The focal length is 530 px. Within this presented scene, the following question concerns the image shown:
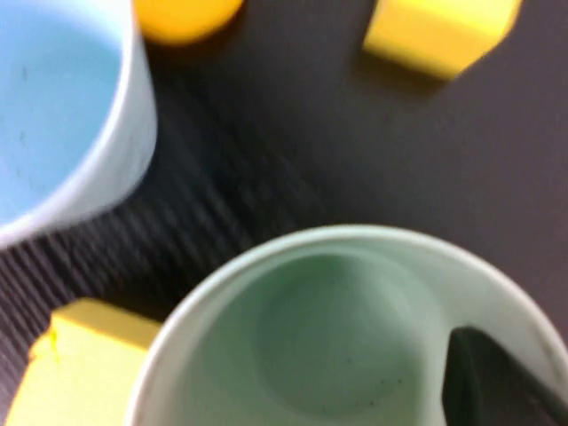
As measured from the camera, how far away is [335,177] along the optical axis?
208 millimetres

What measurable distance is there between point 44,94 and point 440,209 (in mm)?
154

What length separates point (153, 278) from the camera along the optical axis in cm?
20.2

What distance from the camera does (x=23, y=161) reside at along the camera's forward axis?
193 millimetres

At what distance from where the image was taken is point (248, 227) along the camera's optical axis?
0.673ft

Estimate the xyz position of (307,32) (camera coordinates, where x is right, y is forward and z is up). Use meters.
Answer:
(0.012, 0.207, 0.072)

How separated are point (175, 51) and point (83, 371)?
4.64 inches

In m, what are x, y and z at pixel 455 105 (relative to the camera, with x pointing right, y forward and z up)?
(0.070, 0.211, 0.045)

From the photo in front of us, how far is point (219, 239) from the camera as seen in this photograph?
0.20 m

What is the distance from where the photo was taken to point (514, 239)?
0.21 m

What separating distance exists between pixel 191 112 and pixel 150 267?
0.200 feet

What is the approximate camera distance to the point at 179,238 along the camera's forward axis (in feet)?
0.67

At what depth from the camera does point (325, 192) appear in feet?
0.68

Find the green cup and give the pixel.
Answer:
(337, 329)
